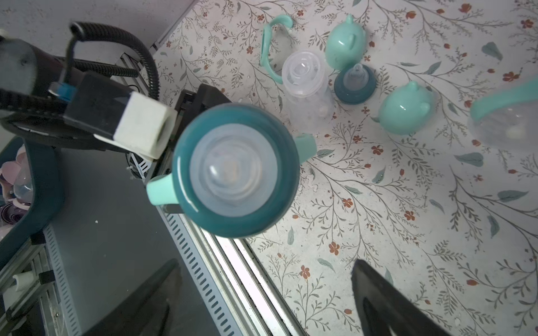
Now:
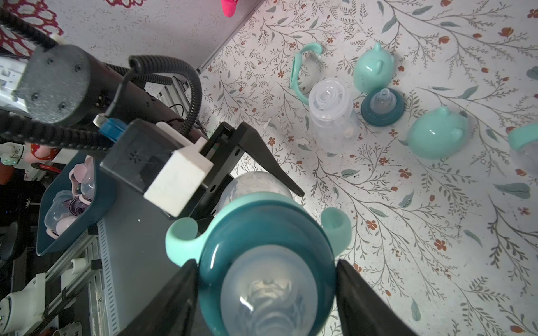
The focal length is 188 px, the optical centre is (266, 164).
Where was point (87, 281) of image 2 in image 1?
[37, 297]
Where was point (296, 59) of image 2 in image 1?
[266, 32]
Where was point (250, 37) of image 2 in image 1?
[213, 8]
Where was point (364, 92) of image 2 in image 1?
[337, 69]
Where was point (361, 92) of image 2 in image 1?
[334, 69]
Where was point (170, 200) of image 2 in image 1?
moved
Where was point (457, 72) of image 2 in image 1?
[423, 48]
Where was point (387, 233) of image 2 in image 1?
[362, 209]
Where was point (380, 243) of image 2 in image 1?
[355, 220]
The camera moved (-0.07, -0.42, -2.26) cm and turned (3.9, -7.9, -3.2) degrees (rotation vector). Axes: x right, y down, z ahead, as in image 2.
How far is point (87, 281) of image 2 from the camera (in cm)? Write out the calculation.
In image 1: (37, 297)
Lens distortion: small, but non-square pixels can throw off triangulation
Estimated depth ≈ 60.1 cm
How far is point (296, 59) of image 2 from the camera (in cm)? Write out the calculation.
In image 1: (266, 32)
Lens distortion: small, but non-square pixels can throw off triangulation
Estimated depth ≈ 37.7 cm
